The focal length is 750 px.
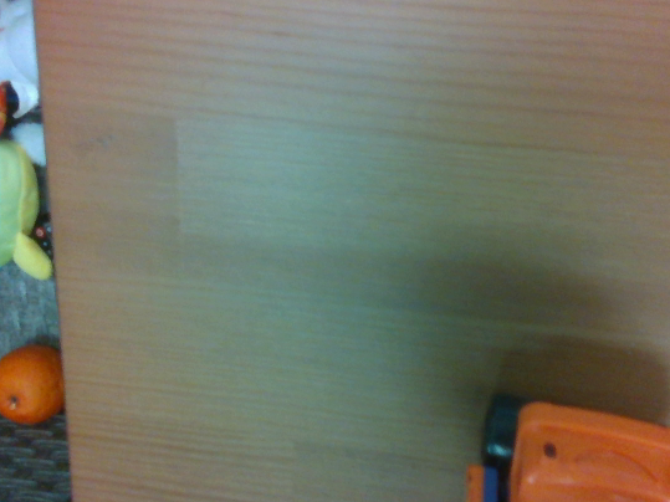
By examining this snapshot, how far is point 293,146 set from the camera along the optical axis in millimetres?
190

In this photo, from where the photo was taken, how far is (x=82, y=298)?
0.21 m

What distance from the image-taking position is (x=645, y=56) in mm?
169

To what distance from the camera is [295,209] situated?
7.68 inches

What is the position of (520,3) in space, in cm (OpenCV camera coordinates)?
(4.2, -5.6, 17.1)

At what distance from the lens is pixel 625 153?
17.6 centimetres

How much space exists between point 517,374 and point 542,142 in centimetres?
6.1

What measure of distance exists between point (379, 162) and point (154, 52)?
2.45 inches

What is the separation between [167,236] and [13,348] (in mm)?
649

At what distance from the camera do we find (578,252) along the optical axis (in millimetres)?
184

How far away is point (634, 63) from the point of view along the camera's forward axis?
17.0cm

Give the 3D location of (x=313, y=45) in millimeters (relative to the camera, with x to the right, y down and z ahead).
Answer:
(-5, -49, 182)

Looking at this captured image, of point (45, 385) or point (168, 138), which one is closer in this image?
point (168, 138)

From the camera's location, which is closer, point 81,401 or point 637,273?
point 637,273

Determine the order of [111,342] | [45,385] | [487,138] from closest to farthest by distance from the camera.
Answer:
1. [487,138]
2. [111,342]
3. [45,385]

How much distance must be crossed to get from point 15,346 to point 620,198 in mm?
725

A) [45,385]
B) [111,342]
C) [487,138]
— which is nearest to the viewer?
[487,138]

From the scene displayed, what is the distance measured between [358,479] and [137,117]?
116 mm

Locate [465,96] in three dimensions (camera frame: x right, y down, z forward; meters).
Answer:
(0.031, -0.037, 0.179)

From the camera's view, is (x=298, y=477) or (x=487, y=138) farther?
(x=298, y=477)

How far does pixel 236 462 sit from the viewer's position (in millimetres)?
221

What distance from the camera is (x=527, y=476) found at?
0.510 feet
